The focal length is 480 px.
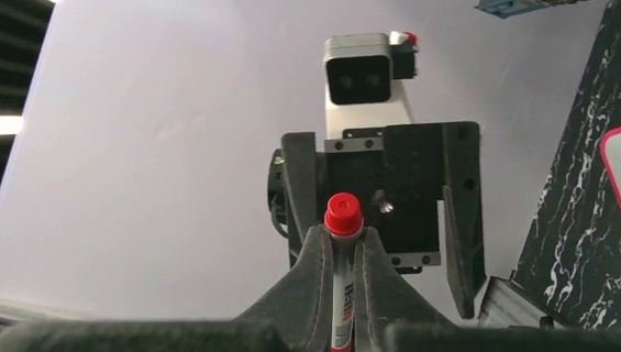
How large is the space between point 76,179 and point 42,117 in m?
0.122

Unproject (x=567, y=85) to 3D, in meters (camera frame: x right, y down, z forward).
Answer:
(0.512, -0.180, 0.900)

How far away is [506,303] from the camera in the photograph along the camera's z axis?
2.990 ft

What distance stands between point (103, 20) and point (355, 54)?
2.332 feet

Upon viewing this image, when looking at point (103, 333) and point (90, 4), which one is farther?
point (90, 4)

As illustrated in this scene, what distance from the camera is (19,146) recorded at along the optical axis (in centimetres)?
87.5

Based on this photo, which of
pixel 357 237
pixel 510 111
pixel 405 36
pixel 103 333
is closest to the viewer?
pixel 103 333

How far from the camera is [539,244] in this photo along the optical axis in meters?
0.863

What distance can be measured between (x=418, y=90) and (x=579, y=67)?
325mm

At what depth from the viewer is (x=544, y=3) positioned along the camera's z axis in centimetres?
53.3

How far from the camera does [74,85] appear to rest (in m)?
0.867

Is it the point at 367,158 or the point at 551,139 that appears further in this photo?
the point at 551,139

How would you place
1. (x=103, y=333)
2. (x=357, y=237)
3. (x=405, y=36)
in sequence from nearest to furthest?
(x=103, y=333) < (x=357, y=237) < (x=405, y=36)

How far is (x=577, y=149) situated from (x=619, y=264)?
0.249 m

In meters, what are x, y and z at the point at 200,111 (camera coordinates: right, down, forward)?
(-0.198, -0.117, 0.887)

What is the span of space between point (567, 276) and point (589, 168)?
0.190 m

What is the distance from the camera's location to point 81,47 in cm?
86.0

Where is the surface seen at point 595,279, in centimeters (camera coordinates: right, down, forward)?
(44.1, 16.1, 69.9)

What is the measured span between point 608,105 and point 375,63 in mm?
682

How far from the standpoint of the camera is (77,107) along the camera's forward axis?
2.863ft

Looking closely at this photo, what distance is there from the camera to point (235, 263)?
3.047 feet

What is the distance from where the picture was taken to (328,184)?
31.4 centimetres

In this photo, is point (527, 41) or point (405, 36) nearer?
point (405, 36)
